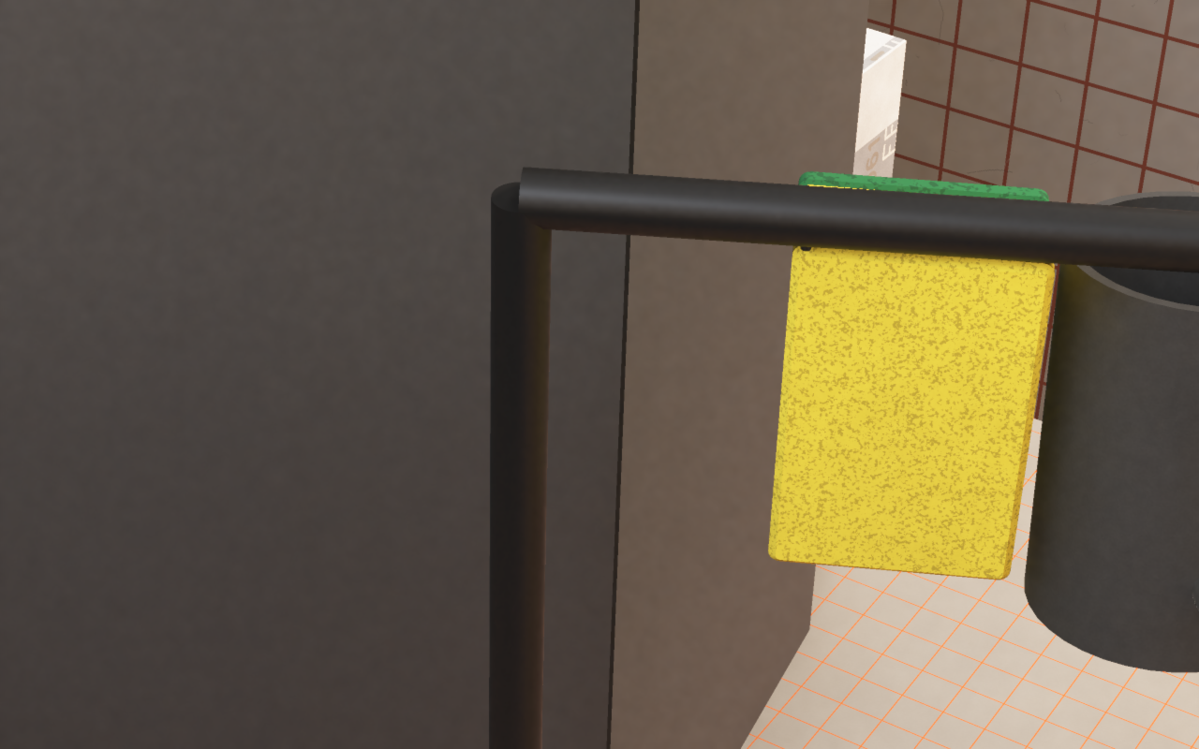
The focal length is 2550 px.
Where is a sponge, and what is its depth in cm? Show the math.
Pixel: (907, 402)
Opposite edges: (780, 401), (1031, 422)
Size in pixels = √((1031 − 780)² + (422 − 401)²) = 252 px
Actual size ≈ 6.3 cm
Depth = focal length × actual size ÷ size in pixels = 2550 × 6.3 ÷ 252 = 63.8 cm
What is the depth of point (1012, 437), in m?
0.647
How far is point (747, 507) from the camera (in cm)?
102.4
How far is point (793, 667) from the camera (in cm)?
116.3
